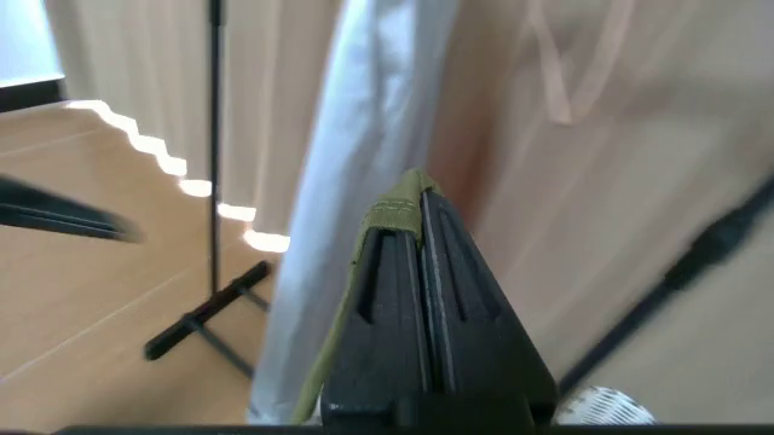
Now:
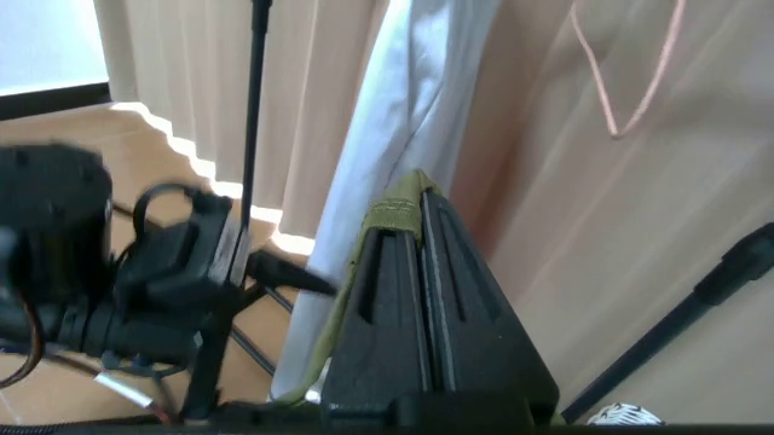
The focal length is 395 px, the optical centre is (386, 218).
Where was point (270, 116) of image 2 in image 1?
[235, 113]
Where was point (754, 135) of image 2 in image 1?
[713, 123]
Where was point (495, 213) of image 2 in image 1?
[468, 205]
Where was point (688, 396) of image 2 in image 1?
[658, 375]
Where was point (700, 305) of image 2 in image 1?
[668, 291]
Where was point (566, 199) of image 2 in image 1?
[537, 190]
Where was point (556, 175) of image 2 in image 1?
[527, 166]
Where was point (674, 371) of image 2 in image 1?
[644, 352]
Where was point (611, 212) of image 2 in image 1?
[581, 200]
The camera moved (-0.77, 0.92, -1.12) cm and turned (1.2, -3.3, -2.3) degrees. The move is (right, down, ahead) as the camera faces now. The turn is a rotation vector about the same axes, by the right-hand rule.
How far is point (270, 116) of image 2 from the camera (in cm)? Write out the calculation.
Match in image 1: (235, 113)
Lens distortion: small
With the camera's turn undone = (235, 113) rotated by (-1.2, 3.3, 2.3) degrees = (265, 118)
Disparity in x = 265 − 270 = -5 px, too small to triangulate
Estimated depth ≈ 93.5 cm
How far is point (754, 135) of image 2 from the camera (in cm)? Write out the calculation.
Match in image 1: (713, 123)
Lens distortion: small
With the camera's turn undone = (713, 123) rotated by (-1.2, 3.3, 2.3) degrees = (755, 141)
Disparity in y = 141 − 135 = 6 px, too small to triangulate
Estimated depth ≈ 50.8 cm
